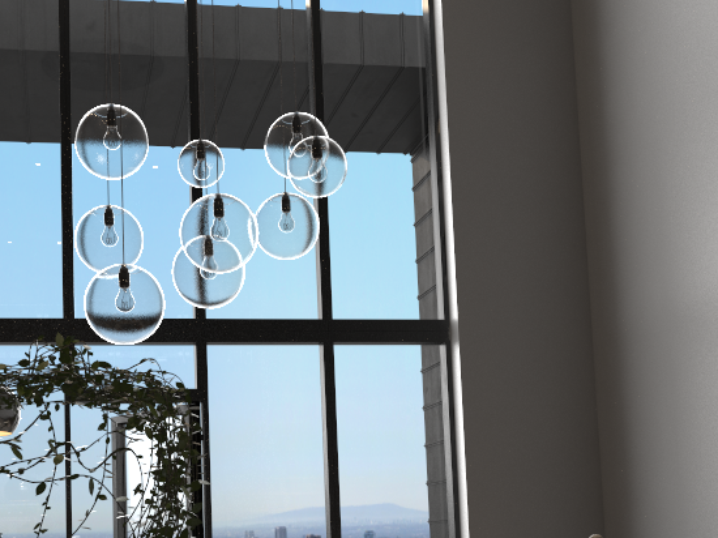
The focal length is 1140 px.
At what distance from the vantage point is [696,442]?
6666 mm

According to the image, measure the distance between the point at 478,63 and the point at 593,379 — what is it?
2.32 meters

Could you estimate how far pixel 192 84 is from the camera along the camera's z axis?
25.8 feet

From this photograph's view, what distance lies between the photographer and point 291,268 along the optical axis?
25.7ft

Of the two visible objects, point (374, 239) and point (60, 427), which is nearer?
point (60, 427)

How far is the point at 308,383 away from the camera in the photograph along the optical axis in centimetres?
767

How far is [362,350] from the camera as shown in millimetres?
7824

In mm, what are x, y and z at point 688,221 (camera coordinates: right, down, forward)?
(1893, -256, 6888)

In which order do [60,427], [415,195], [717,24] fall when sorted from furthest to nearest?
[415,195] → [60,427] → [717,24]

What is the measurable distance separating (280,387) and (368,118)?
202 cm

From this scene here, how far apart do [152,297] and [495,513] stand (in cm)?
470

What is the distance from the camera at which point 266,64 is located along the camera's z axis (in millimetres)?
8161

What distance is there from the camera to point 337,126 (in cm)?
818

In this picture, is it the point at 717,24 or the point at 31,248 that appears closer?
the point at 717,24

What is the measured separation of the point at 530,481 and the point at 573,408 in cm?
59

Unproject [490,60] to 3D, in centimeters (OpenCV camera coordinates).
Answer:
(89, -141, 829)

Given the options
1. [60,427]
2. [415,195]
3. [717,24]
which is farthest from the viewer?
[415,195]

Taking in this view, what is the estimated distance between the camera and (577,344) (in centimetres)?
794

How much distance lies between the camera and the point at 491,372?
7734mm

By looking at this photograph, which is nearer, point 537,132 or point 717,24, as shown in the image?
point 717,24

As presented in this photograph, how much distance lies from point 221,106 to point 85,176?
3.48 feet

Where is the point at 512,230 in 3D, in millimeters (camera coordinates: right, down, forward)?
(1037, -247, 8023)

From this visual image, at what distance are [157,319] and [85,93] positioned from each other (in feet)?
15.7
